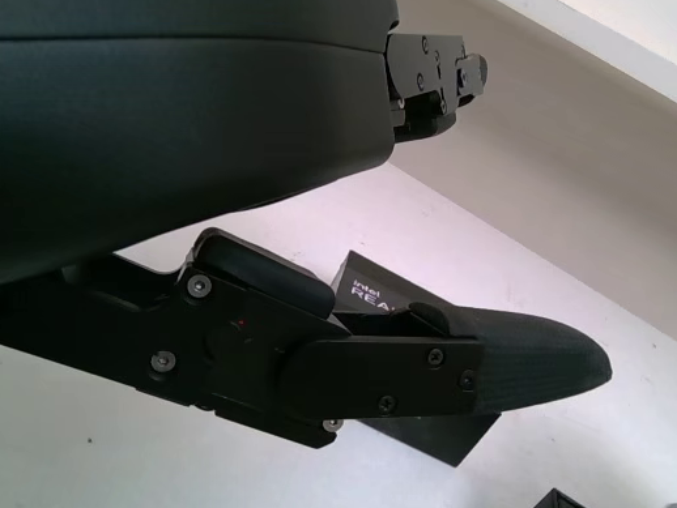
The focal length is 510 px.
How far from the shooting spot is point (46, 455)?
15.1 centimetres

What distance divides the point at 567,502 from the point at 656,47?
0.46m

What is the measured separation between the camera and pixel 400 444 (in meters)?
0.22

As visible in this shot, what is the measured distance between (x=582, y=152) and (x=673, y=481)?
33.2cm

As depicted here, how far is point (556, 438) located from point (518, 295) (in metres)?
0.16

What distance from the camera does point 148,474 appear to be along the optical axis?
0.522 feet

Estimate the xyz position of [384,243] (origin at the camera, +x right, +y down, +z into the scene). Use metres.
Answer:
(0.035, -0.008, 0.386)

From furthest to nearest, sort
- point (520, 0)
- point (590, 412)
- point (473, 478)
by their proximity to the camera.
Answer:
point (520, 0) → point (590, 412) → point (473, 478)

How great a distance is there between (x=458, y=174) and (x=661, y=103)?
0.658 feet

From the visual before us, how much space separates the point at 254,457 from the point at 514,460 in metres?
0.13

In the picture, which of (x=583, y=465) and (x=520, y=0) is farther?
(x=520, y=0)

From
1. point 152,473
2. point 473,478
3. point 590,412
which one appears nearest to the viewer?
point 152,473

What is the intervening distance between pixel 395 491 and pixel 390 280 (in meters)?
0.11

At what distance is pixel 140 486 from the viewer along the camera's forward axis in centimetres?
15.5

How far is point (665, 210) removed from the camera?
512 millimetres

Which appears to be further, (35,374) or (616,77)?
(616,77)

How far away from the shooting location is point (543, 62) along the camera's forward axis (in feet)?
1.61

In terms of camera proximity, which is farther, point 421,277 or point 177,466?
point 421,277

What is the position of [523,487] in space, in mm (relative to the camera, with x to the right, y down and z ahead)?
(85, 107, 229)

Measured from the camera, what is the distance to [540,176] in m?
0.54

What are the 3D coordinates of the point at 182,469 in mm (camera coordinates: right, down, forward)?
(-51, 71, 166)

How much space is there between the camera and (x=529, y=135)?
52.6cm

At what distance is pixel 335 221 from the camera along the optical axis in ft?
1.25
